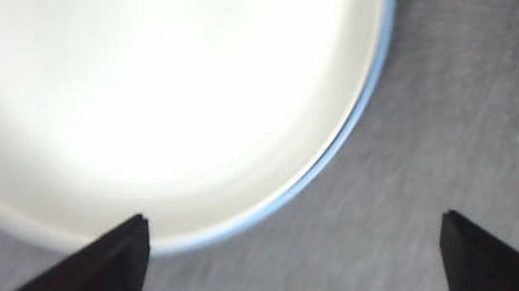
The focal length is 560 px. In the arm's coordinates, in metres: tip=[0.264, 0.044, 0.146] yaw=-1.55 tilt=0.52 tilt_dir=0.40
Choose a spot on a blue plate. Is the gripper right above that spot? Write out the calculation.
Blue plate: pixel (382, 48)
Spot straight below the gripper: (352, 198)
Offset right in the image: about 0.014 m
Offset up in the image: about 0.060 m
Image right, in the arm's axes = (cos(yaw), sin(yaw)) = (cos(-1.55), sin(-1.55)) = (0.021, -1.000)
Image up, in the arm's axes = (-sin(yaw), cos(yaw)) = (1.000, 0.021)
Move = offset right * image right + offset up * image up = 0.014 * (0.021, -1.000) + 0.060 * (1.000, 0.021) = (0.060, -0.013) m
Target = tip + move = (0.264, 0.044) + (0.060, -0.013) = (0.324, 0.031) m
Length of the move = sqrt(0.060^2 + (-0.013)^2) = 0.061 m
Lined up (within 0.02 m)? 0.061 >= 0.02, so no
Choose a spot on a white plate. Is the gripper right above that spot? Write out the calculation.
White plate: pixel (134, 9)
Spot straight below the gripper: (352, 198)
Offset right in the image: about -0.096 m
Offset up in the image: about 0.081 m
Image right, in the arm's axes = (cos(yaw), sin(yaw)) = (cos(-1.55), sin(-1.55)) = (0.021, -1.000)
Image up, in the arm's axes = (-sin(yaw), cos(yaw)) = (1.000, 0.021)
Move = offset right * image right + offset up * image up = -0.096 * (0.021, -1.000) + 0.081 * (1.000, 0.021) = (0.079, 0.098) m
Target = tip + move = (0.264, 0.044) + (0.079, 0.098) = (0.343, 0.142) m
Length of the move = sqrt(0.079^2 + 0.098^2) = 0.126 m
Lined up (within 0.02 m)? 0.126 >= 0.02, so no
